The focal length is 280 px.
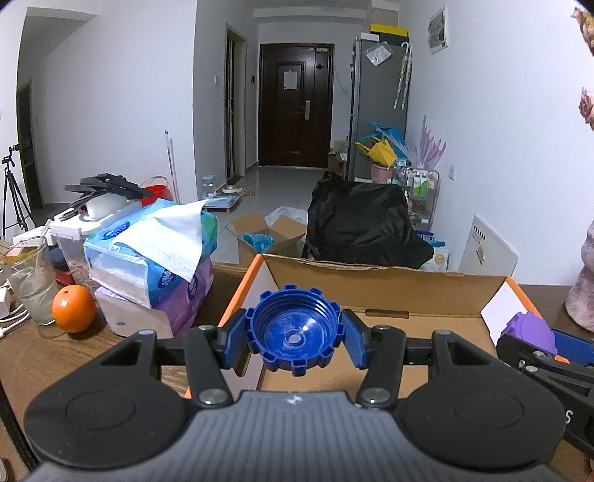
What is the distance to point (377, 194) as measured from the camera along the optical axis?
4.265 ft

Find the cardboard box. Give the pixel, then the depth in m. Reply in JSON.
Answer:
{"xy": [386, 292], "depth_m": 0.318}

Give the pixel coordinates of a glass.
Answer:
(27, 281)

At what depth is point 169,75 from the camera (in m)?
1.955

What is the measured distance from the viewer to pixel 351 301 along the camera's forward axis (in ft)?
1.083

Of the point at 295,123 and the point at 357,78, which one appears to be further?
the point at 295,123

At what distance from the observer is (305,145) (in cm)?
426.1

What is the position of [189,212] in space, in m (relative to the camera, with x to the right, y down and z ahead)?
(-0.104, -0.034, 0.256)

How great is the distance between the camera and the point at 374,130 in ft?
7.823

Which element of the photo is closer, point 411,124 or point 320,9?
point 411,124

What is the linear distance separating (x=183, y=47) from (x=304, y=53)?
2.389 m

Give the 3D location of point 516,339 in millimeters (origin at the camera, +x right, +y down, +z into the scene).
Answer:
(141, 59, 129)

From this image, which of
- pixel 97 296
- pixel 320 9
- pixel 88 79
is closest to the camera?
pixel 97 296

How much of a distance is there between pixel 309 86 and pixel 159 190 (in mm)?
2863

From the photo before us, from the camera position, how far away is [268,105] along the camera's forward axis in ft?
13.134

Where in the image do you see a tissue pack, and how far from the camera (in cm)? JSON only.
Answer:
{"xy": [148, 252], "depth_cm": 23.2}

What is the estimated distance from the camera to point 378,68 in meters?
2.172

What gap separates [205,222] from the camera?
0.305 m

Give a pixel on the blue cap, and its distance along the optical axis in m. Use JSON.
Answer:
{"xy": [293, 332], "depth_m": 0.148}

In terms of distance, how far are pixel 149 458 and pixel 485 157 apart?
1465mm

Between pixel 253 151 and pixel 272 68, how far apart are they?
4.634 ft

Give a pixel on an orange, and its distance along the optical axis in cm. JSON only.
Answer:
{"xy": [73, 308], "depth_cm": 24.6}
